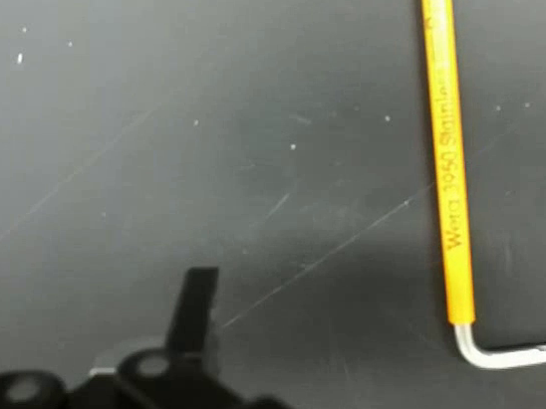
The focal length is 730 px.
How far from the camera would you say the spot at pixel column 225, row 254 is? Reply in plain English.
Looks like 9.1 inches.
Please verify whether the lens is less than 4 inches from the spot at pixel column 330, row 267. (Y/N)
N.
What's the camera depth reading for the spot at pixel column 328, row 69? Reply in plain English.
8.5 inches or so.
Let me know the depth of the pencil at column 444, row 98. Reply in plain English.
I'd estimate 8.2 inches.
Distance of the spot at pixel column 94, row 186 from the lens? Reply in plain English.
Roughly 9.0 inches from the viewpoint.
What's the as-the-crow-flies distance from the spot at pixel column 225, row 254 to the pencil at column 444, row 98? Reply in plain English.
3.2 inches
